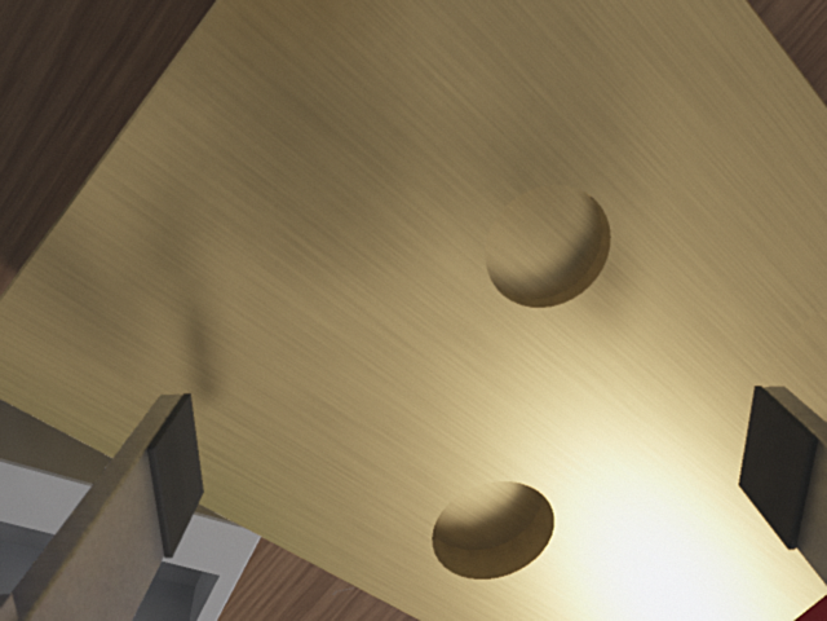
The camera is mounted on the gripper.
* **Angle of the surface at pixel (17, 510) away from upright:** 90°
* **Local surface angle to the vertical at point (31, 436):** 0°
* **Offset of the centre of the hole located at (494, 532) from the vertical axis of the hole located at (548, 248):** 2.8 in
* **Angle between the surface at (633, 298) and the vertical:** 90°
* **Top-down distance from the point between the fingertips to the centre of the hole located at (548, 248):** 1.3 in
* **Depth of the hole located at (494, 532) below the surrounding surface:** 0.4 in
